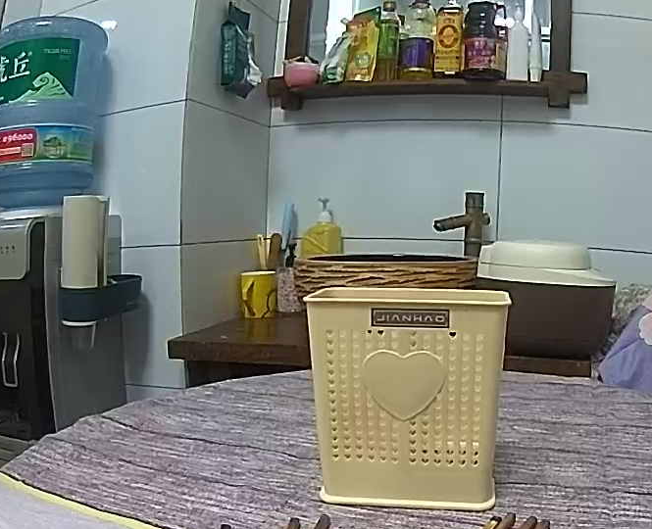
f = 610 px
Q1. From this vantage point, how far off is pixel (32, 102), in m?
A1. 1.06

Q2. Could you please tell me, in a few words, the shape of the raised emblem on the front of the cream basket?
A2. A heart shape

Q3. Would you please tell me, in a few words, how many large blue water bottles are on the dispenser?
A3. Just one

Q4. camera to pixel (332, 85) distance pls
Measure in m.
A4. 1.42

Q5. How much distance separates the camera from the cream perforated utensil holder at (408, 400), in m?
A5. 0.40

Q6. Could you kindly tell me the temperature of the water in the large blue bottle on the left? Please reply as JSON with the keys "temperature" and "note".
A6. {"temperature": null, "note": "The water's temperature can't be told from the photo."}

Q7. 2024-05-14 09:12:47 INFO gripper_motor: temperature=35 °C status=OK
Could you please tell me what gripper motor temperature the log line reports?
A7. The log line reports a gripper motor temperature of 35 °C.

